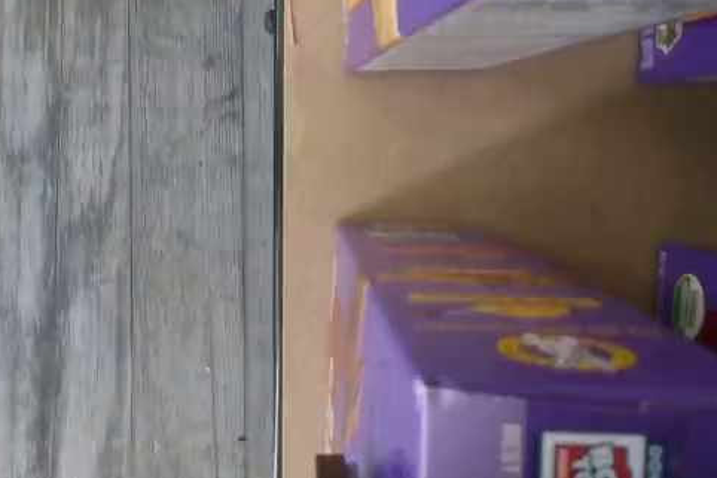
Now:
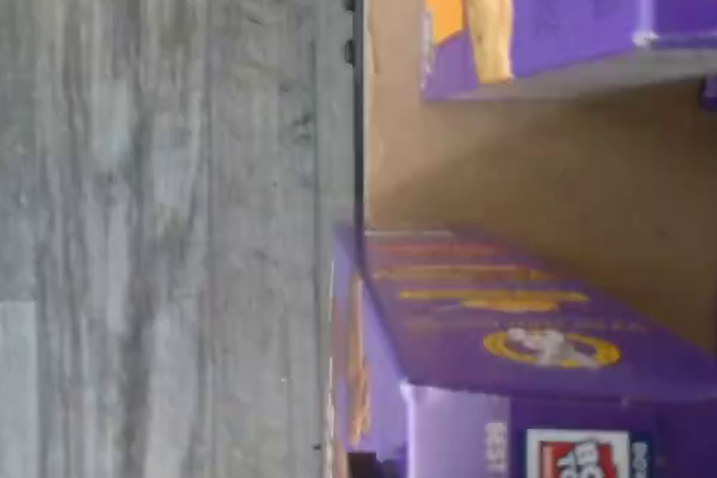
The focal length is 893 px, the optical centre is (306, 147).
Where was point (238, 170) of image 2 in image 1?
[161, 149]
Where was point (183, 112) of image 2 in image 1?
[102, 86]
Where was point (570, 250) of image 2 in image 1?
[498, 233]
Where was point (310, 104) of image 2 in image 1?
[237, 80]
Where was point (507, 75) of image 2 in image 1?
[396, 34]
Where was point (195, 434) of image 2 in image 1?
[113, 426]
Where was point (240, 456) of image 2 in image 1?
[160, 449]
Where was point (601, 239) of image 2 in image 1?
[531, 221]
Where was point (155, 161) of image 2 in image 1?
[72, 139]
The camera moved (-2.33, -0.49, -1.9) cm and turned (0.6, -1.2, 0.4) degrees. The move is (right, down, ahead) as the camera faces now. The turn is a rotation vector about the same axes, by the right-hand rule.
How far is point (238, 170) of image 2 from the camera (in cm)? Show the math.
In image 1: (161, 149)
Lens distortion: small
With the camera's turn undone = (161, 149) rotated by (-0.6, 1.2, -0.4) degrees = (180, 159)
Shift in x = 180 - 238 = -58 px
Pixels from centre = 180 - 306 = -126 px
Depth = (focal length × move right - pixels from centre × move ahead) / shift = (893 × (-2.33) - (-126) × (-1.9)) / (-58) = (-2080.69 - 239.4) / (-58) = -2320.09 / (-58) = 40.0 cm
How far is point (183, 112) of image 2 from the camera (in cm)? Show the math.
In image 1: (102, 86)
Lens distortion: small
With the camera's turn undone = (102, 86) rotated by (-0.6, 1.2, -0.4) degrees = (121, 97)
Shift in x = 121 - 183 = -62 px
Pixels from centre = 121 - 306 = -185 px
Depth = (focal length × move right - pixels from centre × move ahead) / shift = (893 × (-2.33) - (-185) × (-1.9)) / (-62) = (-2080.69 - 351.5) / (-62) = -2432.19 / (-62) = 39.2 cm
